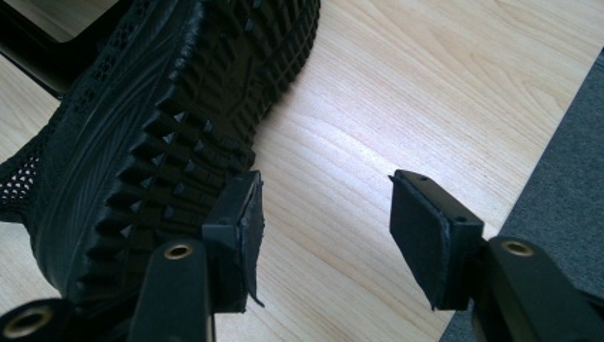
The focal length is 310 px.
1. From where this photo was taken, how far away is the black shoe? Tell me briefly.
10.8 cm from the camera.
